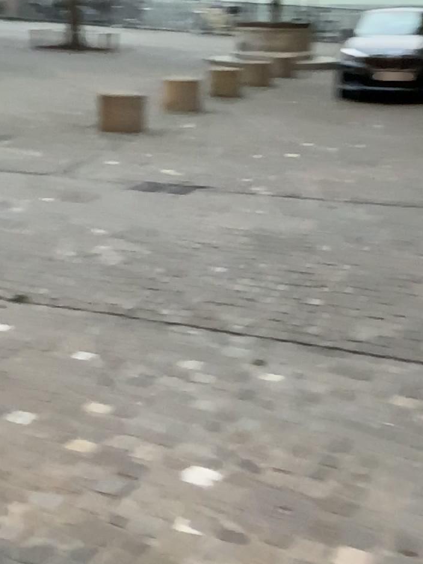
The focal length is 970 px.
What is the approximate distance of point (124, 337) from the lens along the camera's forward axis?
4.04 meters

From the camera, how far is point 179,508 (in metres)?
2.68

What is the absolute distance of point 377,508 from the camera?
2.72 m

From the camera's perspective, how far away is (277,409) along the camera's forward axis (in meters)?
3.35

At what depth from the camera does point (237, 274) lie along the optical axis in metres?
4.90

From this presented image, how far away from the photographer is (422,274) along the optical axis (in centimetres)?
489

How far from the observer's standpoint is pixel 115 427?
3.18m

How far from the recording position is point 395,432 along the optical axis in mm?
3200
